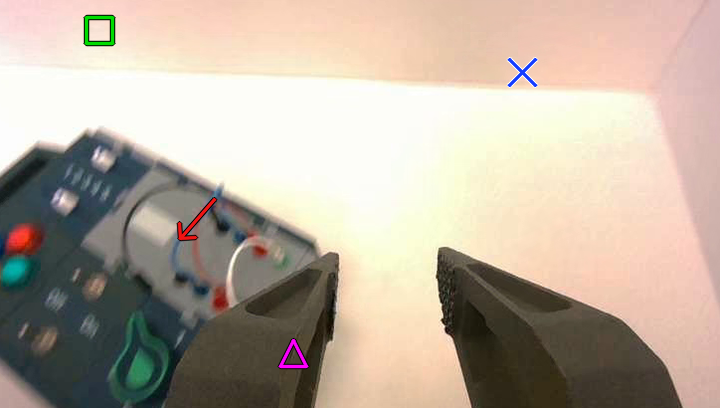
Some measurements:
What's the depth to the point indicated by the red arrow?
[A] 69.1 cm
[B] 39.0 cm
B
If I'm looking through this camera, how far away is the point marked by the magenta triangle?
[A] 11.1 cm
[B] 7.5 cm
B
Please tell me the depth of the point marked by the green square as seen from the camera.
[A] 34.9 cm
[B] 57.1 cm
B
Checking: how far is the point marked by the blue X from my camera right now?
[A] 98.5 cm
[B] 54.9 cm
B
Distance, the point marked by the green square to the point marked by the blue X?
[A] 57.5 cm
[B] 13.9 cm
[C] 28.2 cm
A
